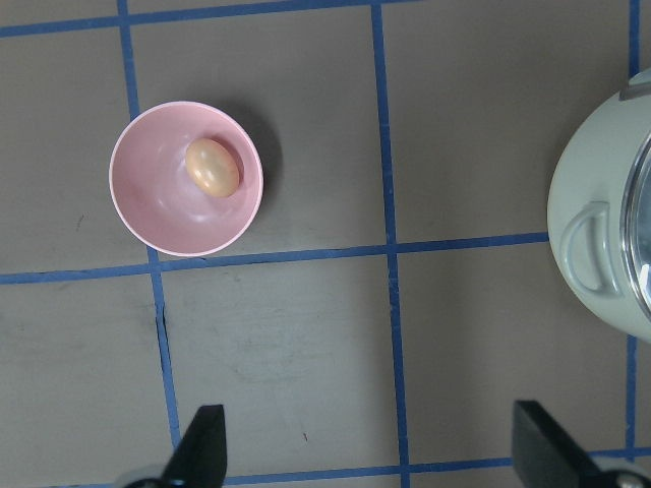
Tell me how wide the tan egg at <211, 167> is. 4.1 centimetres
The small pink bowl at <161, 205> — how wide is it in reality? 13.5 centimetres
depth from camera for the tan egg at <211, 167> 42.9 centimetres
Tell me how far into the scene the small pink bowl at <161, 205> sits, measured from the camera. 45.5 centimetres
what length is the tan egg at <211, 167> 5.9 centimetres
